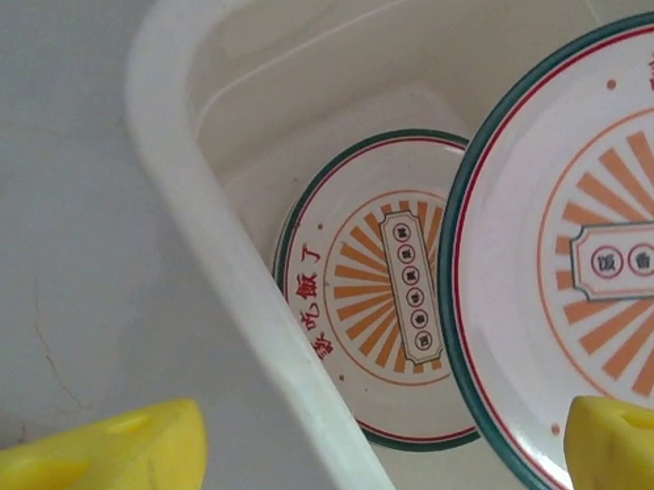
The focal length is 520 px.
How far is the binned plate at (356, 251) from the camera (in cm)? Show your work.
Physical size: about 16.4 cm
Edges: (367, 139), (379, 443)
Size in the image = sqrt((379 - 367)^2 + (443 - 139)^2) = 304 px
Distance = focal length * physical size / size in the image = 520 * 16.4 / 304 = 28.1 cm
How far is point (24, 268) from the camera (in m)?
0.256
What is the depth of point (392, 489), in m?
0.133
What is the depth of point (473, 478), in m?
0.332
